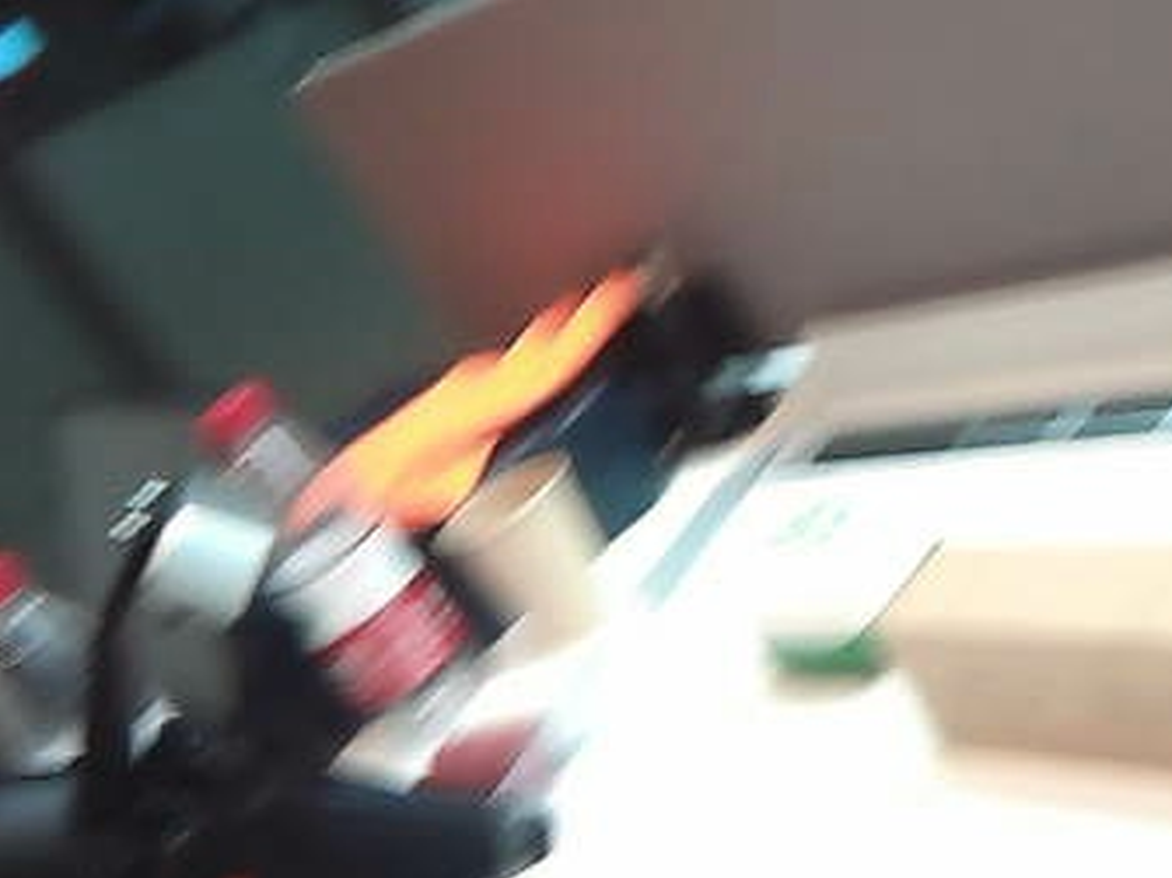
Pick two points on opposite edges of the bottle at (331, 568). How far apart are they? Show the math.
Physical size ≈ 7.2 cm
Edge pixels: (280, 608), (389, 526)
Apparent size = √((389 − 280)² + (608 − 526)²) = 136 px
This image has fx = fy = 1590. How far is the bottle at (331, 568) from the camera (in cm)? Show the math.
Distance from the camera = focal length × physical size ÷ apparent size = 1590 × 7.2 ÷ 136 = 84.2 cm
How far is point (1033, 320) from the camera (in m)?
0.945
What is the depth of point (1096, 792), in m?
0.603
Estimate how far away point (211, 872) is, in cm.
37.7
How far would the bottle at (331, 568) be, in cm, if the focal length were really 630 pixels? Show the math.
Distance from the camera = focal length × physical size ÷ apparent size = 630 × 7.2 ÷ 136 = 33.4 cm
